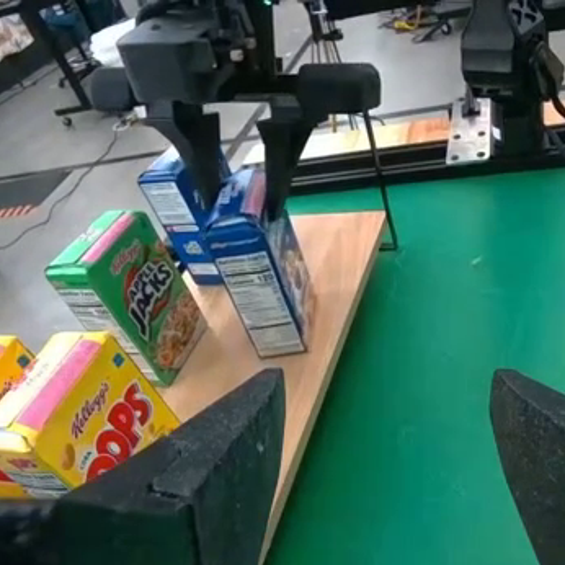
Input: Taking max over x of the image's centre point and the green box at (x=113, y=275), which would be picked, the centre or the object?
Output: The centre
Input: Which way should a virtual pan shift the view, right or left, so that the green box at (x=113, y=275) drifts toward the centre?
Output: Left
